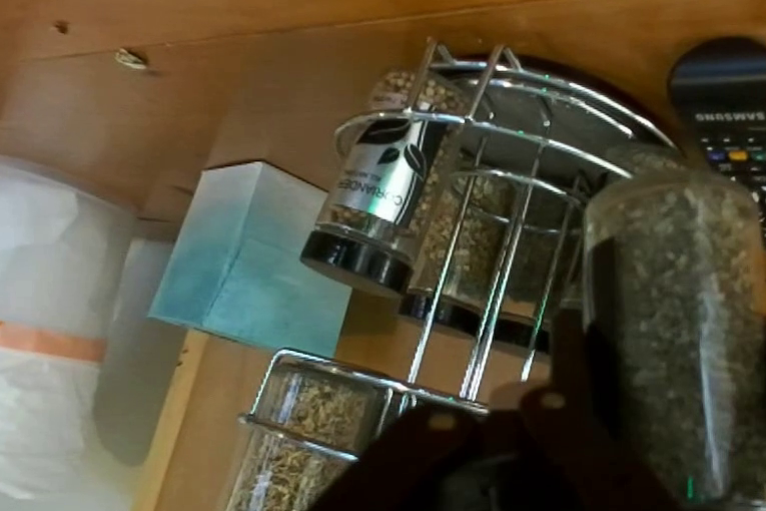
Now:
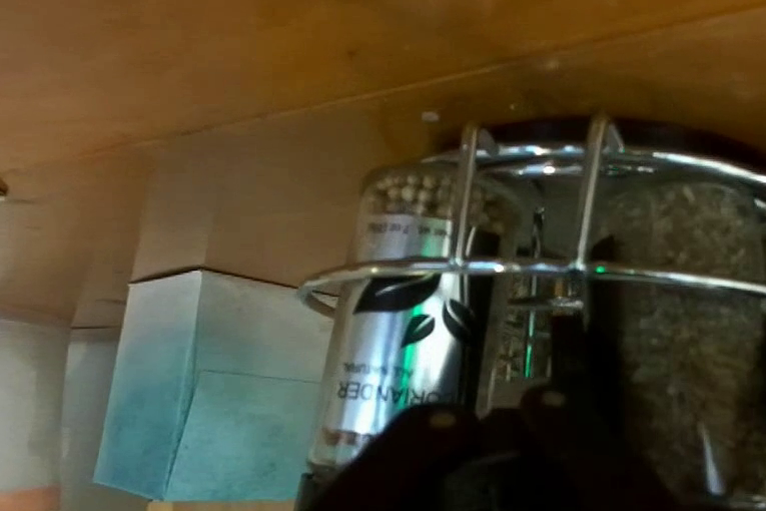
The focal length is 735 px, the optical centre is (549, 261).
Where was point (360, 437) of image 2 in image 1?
[350, 212]
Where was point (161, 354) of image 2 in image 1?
[219, 221]
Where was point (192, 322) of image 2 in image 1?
[248, 199]
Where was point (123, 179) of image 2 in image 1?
[231, 63]
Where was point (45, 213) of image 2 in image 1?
[166, 87]
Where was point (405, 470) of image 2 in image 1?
on the gripper
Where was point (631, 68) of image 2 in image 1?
[541, 22]
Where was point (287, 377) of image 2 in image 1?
hidden
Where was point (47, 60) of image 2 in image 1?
out of view
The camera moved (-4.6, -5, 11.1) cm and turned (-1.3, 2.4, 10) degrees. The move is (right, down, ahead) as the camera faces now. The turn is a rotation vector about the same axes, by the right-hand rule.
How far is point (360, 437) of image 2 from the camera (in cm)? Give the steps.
Same point in image 1: (350, 212)
Lens distortion: small
With the camera's turn undone = (350, 212) rotated by (1.3, -2.4, -10) degrees = (309, 233)
Shift in y = 233 - 437 = -204 px
Pixels from centre = 233 - 261 = -28 px
Depth = (focal length × move down - pixels from centre × move ahead) / shift = (735 × (-5) - (-28) × 11.1) / (-204) = (-3675 - (-310.8)) / (-204) = -3364.2 / (-204) = 16.5 cm
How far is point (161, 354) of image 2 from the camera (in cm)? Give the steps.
Same point in image 1: (219, 221)
Lens distortion: small
With the camera's turn undone = (219, 221) rotated by (1.3, -2.4, -10) degrees = (178, 265)
Shift in y = 265 - 354 = -89 px
Pixels from centre = 265 - 261 = 4 px
Depth = (focal length × move down - pixels from centre × move ahead) / shift = (735 × (-5) - 4 × 11.1) / (-89) = (-3675 - 44.4) / (-89) = -3719.4 / (-89) = 41.8 cm
